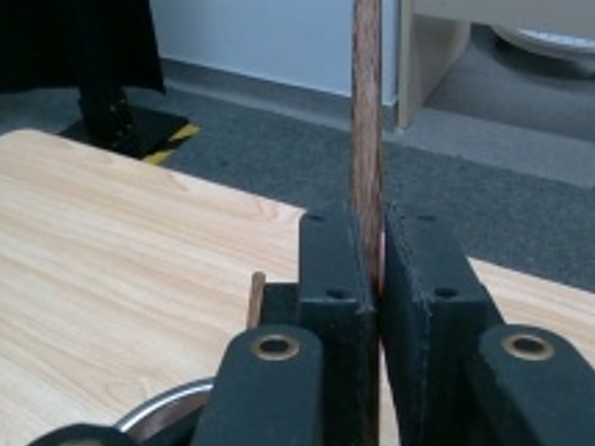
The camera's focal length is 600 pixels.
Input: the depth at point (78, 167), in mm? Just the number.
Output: 521
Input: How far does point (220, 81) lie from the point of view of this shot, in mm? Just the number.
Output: 1825
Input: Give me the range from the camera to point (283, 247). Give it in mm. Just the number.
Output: 427
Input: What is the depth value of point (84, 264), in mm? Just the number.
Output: 428
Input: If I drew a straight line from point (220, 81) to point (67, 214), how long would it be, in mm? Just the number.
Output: 1417
